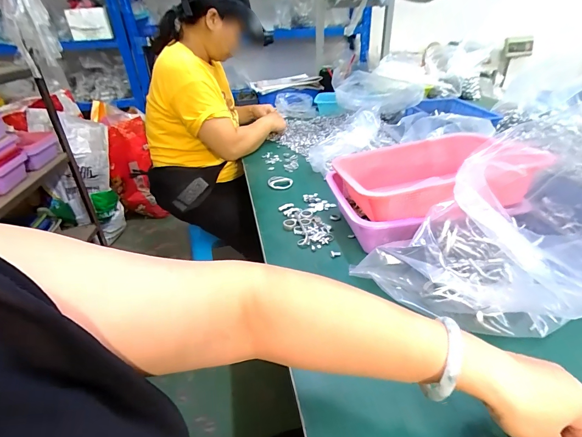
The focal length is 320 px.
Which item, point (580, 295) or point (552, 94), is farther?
point (552, 94)

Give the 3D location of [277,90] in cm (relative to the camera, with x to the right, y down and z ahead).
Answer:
(-5.9, -56.5, 139.3)

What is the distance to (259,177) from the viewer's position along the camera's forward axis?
2.701 feet

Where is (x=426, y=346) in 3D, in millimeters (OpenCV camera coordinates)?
(107, 101, 250)

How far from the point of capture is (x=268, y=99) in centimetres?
142.0

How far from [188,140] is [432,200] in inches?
29.13

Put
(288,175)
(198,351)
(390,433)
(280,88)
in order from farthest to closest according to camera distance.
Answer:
(280,88) → (288,175) → (390,433) → (198,351)

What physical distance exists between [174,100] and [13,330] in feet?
2.72

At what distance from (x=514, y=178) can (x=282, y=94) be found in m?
1.14

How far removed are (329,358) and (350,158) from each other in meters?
0.43

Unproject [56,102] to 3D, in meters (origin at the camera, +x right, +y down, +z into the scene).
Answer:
(-1.091, -0.541, 1.473)

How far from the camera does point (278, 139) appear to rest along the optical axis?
1.09m

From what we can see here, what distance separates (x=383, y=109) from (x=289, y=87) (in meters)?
0.52

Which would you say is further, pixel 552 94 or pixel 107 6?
pixel 107 6

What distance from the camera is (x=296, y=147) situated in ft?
3.33

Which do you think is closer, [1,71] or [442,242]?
[442,242]

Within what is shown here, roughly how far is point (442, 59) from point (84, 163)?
186.2 centimetres

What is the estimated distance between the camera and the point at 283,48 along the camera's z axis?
2567 millimetres

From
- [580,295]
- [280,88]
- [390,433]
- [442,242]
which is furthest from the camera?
[280,88]

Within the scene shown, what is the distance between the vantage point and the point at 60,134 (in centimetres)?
136.7

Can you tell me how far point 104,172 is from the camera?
5.277ft

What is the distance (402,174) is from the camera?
2.195ft

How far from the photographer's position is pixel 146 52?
2189 millimetres
